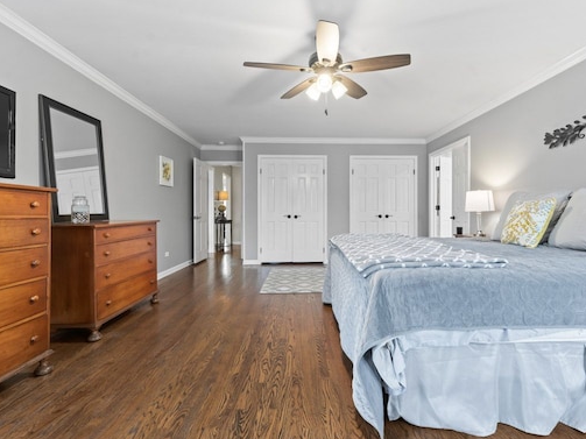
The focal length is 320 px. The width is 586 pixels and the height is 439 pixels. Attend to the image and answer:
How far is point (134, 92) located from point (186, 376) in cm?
331

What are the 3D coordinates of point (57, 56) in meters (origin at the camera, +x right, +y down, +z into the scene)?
(-1.99, -1.39, 2.85)

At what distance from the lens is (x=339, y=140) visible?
5.92 m

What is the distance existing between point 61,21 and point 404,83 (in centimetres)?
306

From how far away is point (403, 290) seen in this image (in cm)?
129

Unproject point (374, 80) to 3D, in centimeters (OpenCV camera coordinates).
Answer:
(88, -148, 336)

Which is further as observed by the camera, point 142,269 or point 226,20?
point 142,269

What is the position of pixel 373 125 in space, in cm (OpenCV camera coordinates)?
(130, -151, 502)

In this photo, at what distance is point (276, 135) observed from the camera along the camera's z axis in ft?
19.0

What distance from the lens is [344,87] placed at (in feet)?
8.46

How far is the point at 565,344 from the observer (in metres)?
1.33

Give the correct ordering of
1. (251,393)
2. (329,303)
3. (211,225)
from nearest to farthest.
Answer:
(251,393), (329,303), (211,225)

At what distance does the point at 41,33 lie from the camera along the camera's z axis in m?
2.60

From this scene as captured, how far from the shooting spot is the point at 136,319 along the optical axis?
2980mm

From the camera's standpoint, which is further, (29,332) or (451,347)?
(29,332)

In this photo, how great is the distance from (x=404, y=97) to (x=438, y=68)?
779 millimetres

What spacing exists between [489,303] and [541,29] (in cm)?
235

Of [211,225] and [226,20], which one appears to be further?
[211,225]

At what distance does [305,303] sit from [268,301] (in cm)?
42

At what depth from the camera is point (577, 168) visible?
2660 mm

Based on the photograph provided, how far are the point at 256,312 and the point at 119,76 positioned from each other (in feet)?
9.13

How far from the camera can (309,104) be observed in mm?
4122

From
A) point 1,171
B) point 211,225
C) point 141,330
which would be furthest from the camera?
point 211,225
